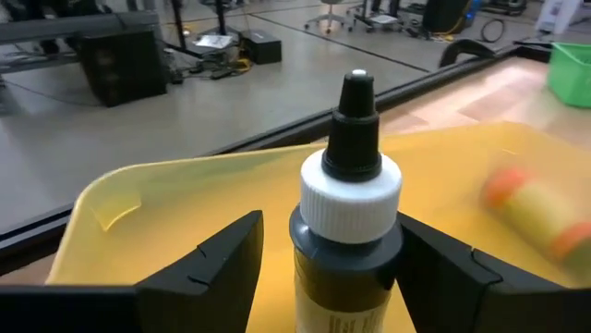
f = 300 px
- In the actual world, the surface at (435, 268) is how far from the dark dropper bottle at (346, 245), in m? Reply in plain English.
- Roughly 0.02 m in a straight line.
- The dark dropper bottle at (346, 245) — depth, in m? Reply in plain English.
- About 0.08 m from the camera.
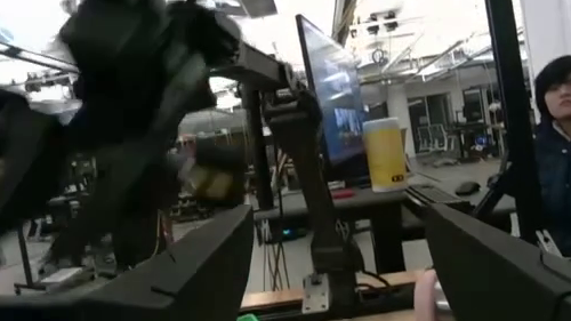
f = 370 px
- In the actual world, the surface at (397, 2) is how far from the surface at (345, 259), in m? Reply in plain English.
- Roughly 4.75 m in a straight line.
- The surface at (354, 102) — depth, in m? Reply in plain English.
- About 1.41 m from the camera.
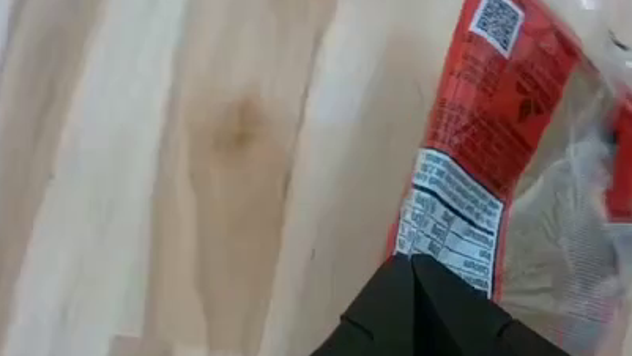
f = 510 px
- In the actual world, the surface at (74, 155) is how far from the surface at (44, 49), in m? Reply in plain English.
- Roughly 0.03 m in a straight line.
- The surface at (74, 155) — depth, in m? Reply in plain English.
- About 0.15 m from the camera.
